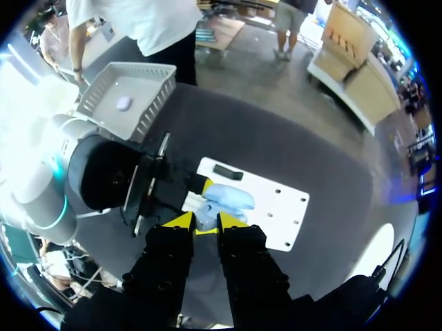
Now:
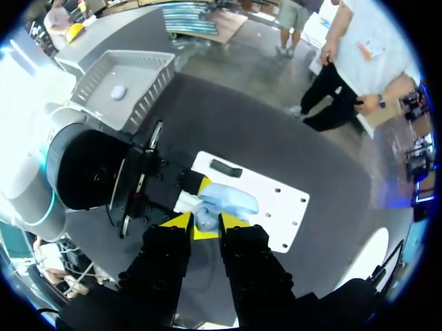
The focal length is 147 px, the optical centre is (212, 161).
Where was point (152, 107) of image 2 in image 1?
[156, 117]
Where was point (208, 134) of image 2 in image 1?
[210, 141]
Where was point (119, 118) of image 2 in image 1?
[126, 128]
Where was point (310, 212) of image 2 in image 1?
[311, 211]
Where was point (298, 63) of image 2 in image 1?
[296, 65]
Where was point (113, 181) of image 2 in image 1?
[127, 185]
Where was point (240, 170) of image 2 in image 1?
[241, 174]
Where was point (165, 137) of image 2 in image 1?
[172, 146]
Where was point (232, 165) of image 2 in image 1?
[233, 169]
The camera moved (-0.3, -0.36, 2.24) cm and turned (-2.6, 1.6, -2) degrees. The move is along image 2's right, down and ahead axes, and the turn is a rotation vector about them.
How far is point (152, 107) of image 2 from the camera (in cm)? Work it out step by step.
Same point in image 1: (156, 117)
Lens distortion: too large to triangulate
Depth by eye ≈ 34.6 cm
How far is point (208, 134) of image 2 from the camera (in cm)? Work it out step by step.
Same point in image 1: (210, 141)
Lens distortion: small
Without the rotation = (210, 141) rotated by (2.6, -1.6, 2) degrees = (207, 134)
Shift in x = 207 - 208 = -1 px, too small to triangulate
Depth by eye ≈ 33.2 cm
